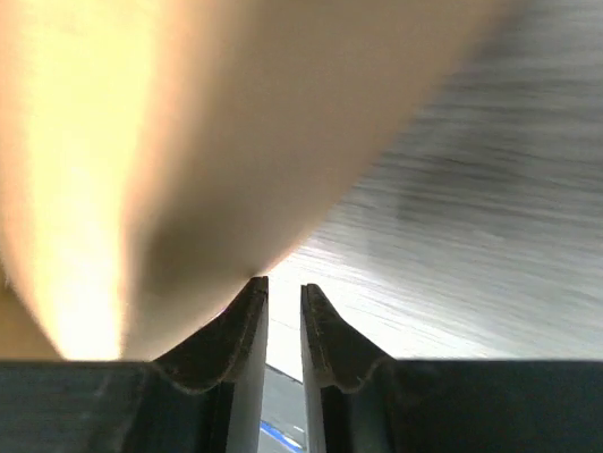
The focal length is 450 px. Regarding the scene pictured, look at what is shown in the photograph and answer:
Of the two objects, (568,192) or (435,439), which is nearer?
(435,439)

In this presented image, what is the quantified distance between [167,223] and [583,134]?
0.367ft

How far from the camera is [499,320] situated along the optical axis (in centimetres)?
13.2

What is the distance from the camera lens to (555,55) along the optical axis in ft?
0.309

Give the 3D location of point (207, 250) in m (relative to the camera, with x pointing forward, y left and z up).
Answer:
(0.147, 0.031, -0.008)

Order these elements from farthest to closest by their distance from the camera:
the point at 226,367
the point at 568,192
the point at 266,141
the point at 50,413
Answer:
the point at 266,141 → the point at 568,192 → the point at 226,367 → the point at 50,413

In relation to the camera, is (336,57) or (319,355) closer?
(319,355)

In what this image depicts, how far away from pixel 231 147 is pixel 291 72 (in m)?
0.028

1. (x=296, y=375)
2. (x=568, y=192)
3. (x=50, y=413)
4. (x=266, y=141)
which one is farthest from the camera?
(x=296, y=375)

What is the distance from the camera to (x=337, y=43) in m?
0.112

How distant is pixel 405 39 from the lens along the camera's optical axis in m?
0.109

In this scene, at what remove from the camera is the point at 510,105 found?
0.104 metres

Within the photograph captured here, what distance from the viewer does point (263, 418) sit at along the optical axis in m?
0.283

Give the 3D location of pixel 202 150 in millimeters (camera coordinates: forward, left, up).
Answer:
(129, 29, 22)

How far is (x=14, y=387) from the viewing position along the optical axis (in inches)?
1.28

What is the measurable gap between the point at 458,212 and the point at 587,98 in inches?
1.67

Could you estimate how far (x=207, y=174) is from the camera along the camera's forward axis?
133 millimetres

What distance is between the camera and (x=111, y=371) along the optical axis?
0.111 ft

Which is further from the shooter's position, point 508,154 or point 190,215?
point 190,215

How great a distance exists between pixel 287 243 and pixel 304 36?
0.251 feet

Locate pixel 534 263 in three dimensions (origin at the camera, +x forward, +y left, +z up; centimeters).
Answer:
(11.7, -6.1, -1.0)

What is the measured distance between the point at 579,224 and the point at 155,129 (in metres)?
0.112

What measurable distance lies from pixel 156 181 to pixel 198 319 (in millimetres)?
56
